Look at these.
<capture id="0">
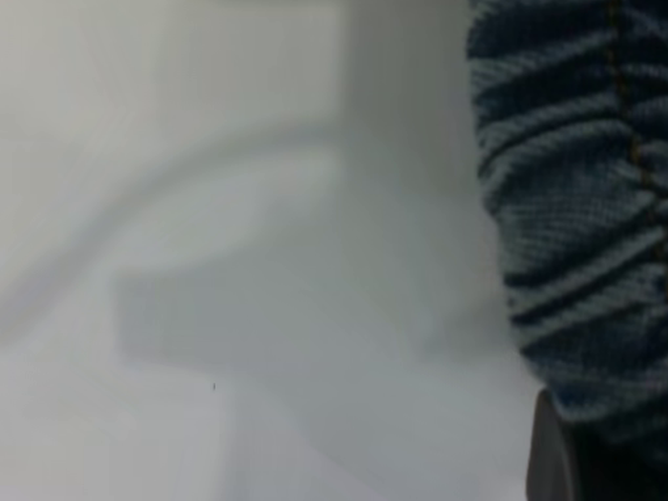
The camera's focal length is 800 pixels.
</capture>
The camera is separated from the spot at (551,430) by 4.7 in.
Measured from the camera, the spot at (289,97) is 8.8 in away.
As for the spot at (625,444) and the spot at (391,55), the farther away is the spot at (391,55).
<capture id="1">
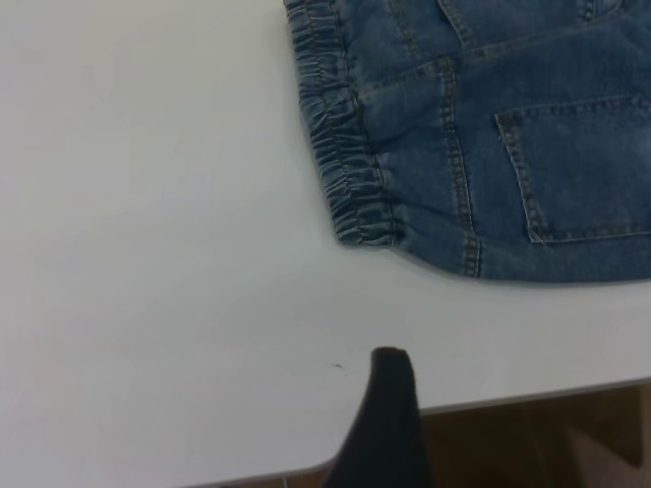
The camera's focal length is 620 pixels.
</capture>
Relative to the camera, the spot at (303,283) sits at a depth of 24.5 in.
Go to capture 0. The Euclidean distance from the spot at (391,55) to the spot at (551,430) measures 5.1 in.
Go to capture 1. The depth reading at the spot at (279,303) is 24.1 in.
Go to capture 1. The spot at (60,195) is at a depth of 26.8 in.
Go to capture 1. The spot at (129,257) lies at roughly 25.4 in from the camera.
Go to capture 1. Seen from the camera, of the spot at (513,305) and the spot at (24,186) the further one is the spot at (24,186).
